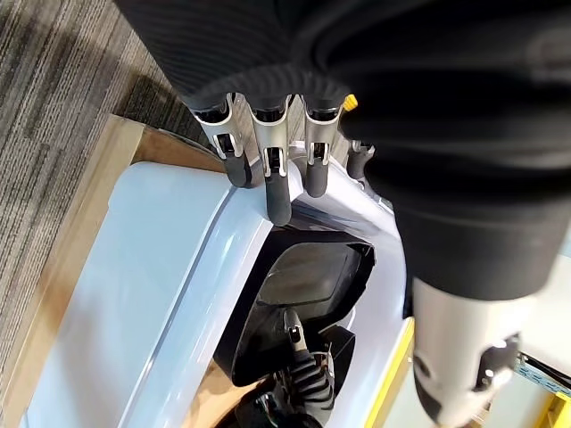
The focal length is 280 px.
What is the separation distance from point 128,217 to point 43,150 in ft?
0.812

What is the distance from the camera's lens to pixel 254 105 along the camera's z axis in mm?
98

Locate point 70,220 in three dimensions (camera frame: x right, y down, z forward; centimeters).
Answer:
(-33.4, -1.5, 42.1)

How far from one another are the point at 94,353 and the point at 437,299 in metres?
0.319

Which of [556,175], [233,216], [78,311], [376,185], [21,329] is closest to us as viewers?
[556,175]

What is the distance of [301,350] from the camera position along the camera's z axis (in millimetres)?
286

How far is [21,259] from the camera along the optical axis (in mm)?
437

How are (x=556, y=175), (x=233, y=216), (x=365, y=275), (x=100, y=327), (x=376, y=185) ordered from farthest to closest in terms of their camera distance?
(x=365, y=275), (x=100, y=327), (x=233, y=216), (x=376, y=185), (x=556, y=175)

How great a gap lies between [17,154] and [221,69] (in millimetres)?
498

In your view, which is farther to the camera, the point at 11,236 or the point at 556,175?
the point at 11,236

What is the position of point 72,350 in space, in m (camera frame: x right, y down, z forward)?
(-0.237, 0.130, 0.301)

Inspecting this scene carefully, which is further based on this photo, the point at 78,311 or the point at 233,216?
the point at 78,311

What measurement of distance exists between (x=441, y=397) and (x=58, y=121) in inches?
21.89

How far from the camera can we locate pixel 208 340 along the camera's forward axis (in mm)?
139

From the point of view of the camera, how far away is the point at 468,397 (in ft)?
0.243

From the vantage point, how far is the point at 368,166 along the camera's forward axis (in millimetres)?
67

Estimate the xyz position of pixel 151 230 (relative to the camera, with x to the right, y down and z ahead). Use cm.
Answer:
(-13.1, 0.0, 26.1)

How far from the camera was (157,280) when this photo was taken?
23.0 centimetres

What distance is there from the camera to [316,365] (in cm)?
28.2

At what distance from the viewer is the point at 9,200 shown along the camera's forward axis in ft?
1.325

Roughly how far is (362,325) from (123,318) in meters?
0.346

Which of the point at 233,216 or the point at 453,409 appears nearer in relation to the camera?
the point at 453,409

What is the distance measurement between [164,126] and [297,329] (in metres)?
0.447
